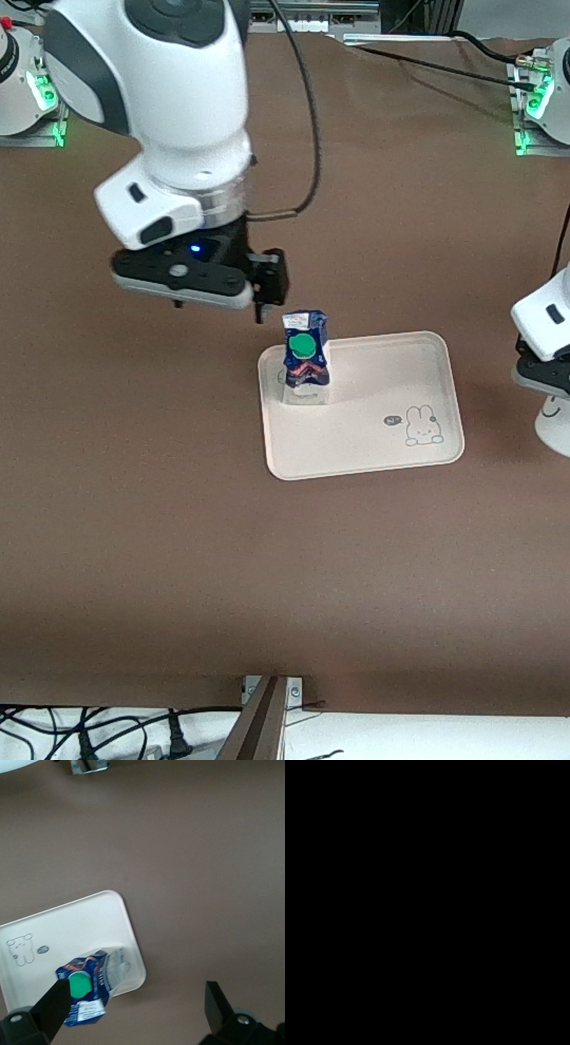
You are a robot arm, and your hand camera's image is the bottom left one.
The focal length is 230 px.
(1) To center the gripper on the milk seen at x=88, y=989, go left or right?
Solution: left
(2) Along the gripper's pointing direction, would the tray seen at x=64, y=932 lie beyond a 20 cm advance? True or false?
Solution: true
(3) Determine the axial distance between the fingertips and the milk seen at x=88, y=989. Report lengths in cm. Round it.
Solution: 15 cm
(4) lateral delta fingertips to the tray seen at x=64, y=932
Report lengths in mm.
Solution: left 187 mm
